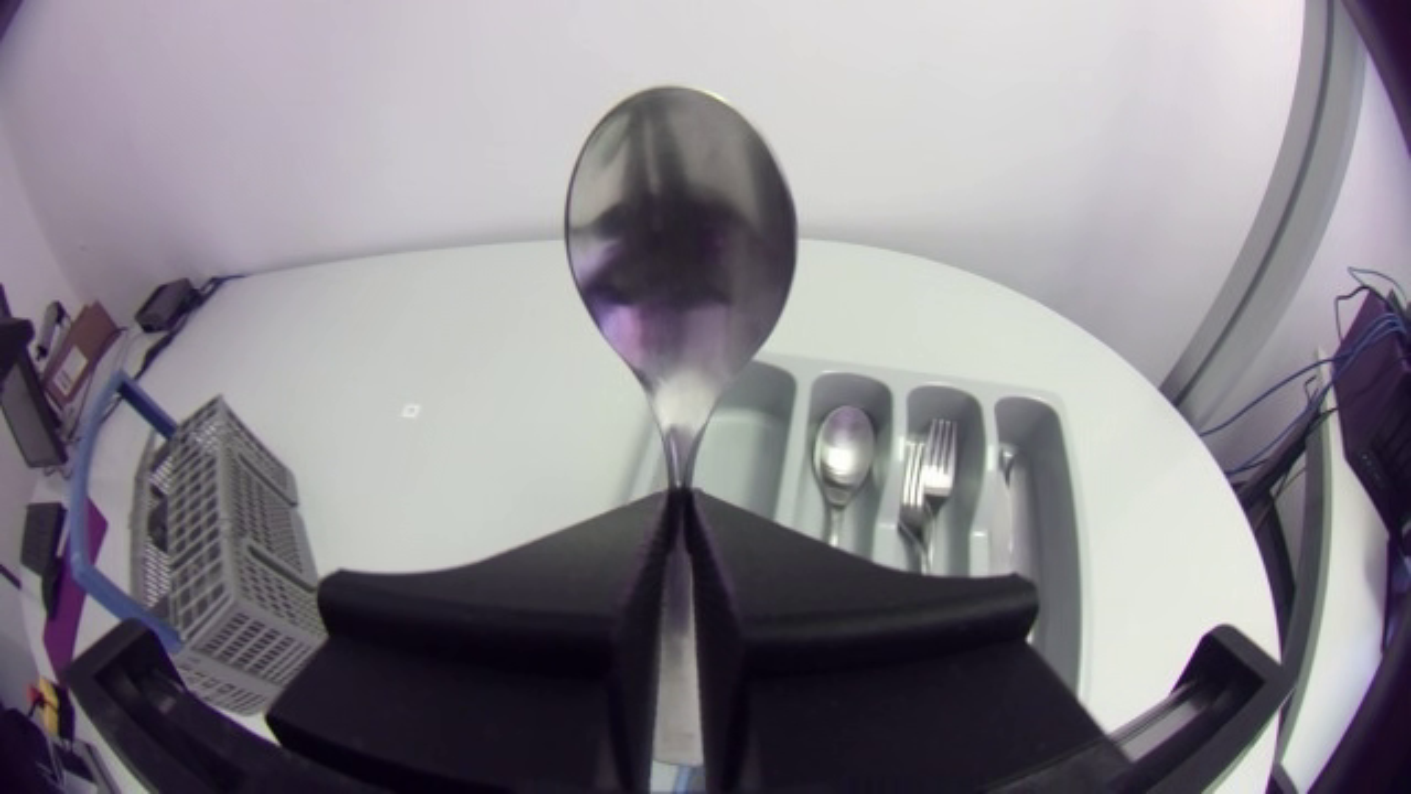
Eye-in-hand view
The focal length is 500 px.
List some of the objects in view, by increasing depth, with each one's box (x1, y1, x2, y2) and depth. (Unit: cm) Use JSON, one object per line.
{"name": "metal fork", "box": [897, 441, 930, 576], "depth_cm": 29.5}
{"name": "gray cutlery tray", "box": [626, 355, 1083, 690], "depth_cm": 35.8}

